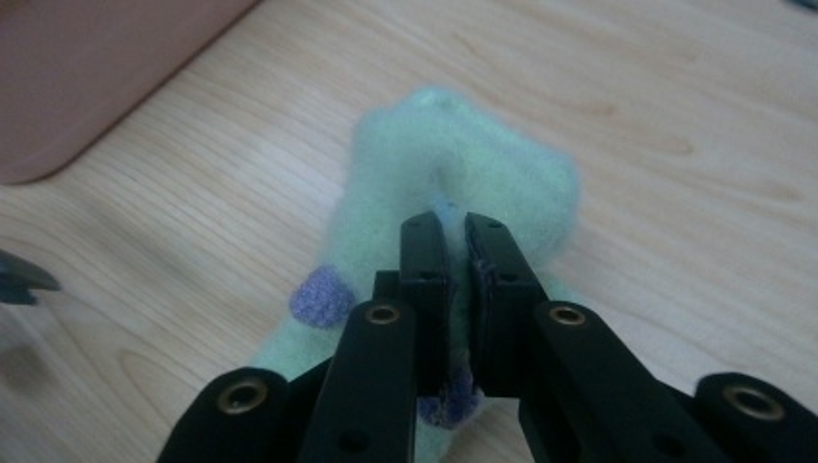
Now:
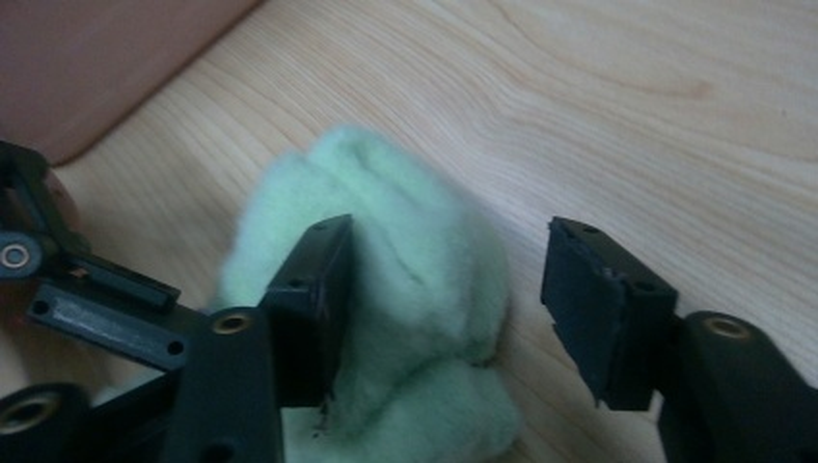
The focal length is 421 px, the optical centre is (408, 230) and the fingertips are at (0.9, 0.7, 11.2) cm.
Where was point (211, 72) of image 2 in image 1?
[200, 83]
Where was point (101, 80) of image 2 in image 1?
[96, 90]
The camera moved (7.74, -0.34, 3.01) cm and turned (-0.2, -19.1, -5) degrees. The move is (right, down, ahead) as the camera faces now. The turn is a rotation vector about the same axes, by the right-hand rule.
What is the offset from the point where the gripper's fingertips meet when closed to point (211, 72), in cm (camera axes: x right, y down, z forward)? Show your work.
In image 1: (200, 83)
Lens distortion: small
Corrected for the turn = (200, 83) rotated by (0.2, 19.1, 5) degrees = (367, 85)
Disparity in x = 367 - 211 = 156 px
Pixels from centre = 367 - 408 = -41 px
Depth = (focal length × move right - pixels from centre × move ahead) / disparity = (421 × 7.74 - (-41) × 3.01) / 156 = (3258.54 - (-123.41)) / 156 = 3381.95 / 156 = 21.7 cm
Right of the camera ≈ -10.2 cm
Down from the camera ≈ -8.3 cm
From the fingertips = (right, down, depth) - fingertips = (-10.2, -8.3, 21.7) - (0.9, 0.7, 11.2) = (-11.1, -9.0, 10.5) cm
If I closed now, would that point be between the fingertips? no
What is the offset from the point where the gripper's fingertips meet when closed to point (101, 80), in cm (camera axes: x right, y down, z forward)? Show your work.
In image 1: (96, 90)
Lens distortion: small
Corrected for the turn = (96, 90) rotated by (0.2, 19.1, 5) degrees = (286, 93)
Disparity in x = 286 - 101 = 185 px
Pixels from centre = 286 - 408 = -122 px
Depth = (focal length × move right - pixels from centre × move ahead) / disparity = (421 × 7.74 - (-122) × 3.01) / 185 = (3258.54 - (-367.22)) / 185 = 3625.76 / 185 = 19.6 cm
Right of the camera ≈ -14.5 cm
Down from the camera ≈ -7.1 cm
From the fingertips = (right, down, depth) - fingertips = (-14.5, -7.1, 19.6) - (0.9, 0.7, 11.2) = (-15.4, -7.8, 8.4) cm
If I closed now, would that point be between the fingertips? no
